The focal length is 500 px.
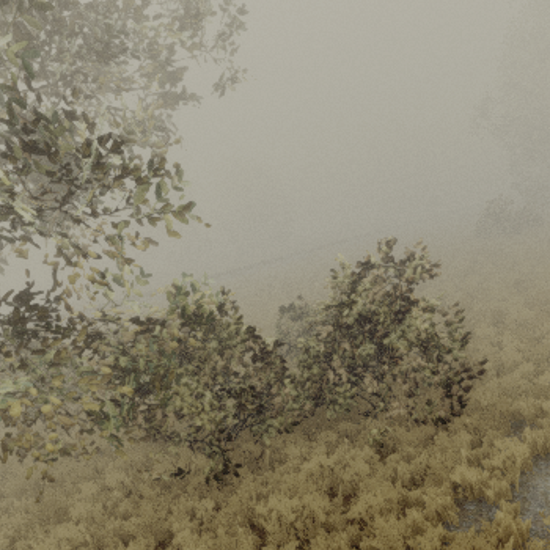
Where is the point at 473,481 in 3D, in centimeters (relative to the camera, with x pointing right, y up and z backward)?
(297, -309, -713)

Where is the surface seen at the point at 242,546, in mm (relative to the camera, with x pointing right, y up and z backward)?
(-449, -3920, -7009)

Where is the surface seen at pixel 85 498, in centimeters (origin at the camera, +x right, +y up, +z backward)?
(-362, -434, -960)

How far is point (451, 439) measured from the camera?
29.3ft

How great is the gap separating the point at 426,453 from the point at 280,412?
2846 mm

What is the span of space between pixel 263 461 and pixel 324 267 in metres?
29.3

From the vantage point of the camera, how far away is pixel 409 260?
33.6ft

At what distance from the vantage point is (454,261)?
2743 centimetres

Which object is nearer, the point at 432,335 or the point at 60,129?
the point at 60,129

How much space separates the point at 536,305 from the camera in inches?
579

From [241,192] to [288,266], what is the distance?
21845 mm

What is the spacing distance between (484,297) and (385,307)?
1153 cm

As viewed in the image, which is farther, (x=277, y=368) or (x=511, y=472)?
(x=277, y=368)

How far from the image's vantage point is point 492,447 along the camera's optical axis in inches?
311

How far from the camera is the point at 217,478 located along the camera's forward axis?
884 cm

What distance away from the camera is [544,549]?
5.79m

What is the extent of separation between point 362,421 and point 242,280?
2922 centimetres

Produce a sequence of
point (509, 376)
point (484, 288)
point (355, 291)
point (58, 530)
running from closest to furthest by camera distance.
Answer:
point (58, 530) < point (355, 291) < point (509, 376) < point (484, 288)

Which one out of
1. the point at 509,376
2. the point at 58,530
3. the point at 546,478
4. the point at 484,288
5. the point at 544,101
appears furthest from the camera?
the point at 544,101

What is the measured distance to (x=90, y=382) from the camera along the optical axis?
761cm

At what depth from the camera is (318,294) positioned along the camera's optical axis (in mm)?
26584

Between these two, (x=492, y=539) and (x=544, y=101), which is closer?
(x=492, y=539)
